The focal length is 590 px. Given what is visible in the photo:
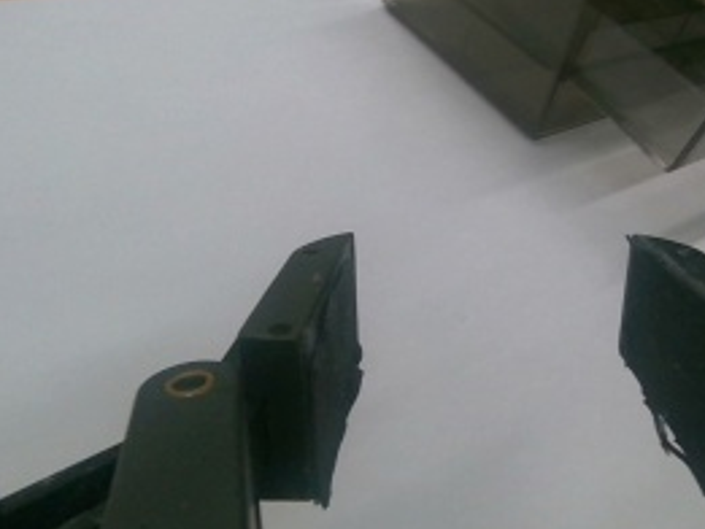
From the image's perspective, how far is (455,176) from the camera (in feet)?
0.820

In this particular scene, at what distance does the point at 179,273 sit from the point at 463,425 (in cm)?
10.5

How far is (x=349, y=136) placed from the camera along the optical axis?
26.2cm

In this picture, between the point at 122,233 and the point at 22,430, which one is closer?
the point at 22,430

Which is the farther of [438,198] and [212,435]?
[438,198]

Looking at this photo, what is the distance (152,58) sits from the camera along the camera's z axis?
287 millimetres

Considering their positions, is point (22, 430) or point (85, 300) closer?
point (22, 430)

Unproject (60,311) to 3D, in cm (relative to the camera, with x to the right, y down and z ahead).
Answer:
(-8.7, 1.4, 19.0)

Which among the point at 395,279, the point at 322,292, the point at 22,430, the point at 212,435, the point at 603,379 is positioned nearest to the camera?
the point at 212,435

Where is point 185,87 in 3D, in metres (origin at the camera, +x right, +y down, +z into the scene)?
(-0.073, -0.079, 0.274)

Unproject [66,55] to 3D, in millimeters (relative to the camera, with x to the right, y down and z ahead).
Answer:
(-126, -93, 281)

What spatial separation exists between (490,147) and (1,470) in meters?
0.214

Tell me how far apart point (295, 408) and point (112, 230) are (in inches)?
6.32

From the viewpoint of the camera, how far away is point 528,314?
0.667ft

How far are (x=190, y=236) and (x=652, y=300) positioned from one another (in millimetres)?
165

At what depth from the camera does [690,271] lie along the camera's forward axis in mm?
80

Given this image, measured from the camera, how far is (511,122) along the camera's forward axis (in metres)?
0.281

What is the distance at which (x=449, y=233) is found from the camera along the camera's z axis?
22.7 cm

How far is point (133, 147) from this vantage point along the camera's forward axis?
0.800 ft

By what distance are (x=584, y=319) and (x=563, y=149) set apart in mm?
104

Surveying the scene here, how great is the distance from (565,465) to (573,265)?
0.085m

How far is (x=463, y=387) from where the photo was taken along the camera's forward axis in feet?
0.596

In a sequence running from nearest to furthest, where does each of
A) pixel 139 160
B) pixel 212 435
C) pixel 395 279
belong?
pixel 212 435 → pixel 395 279 → pixel 139 160
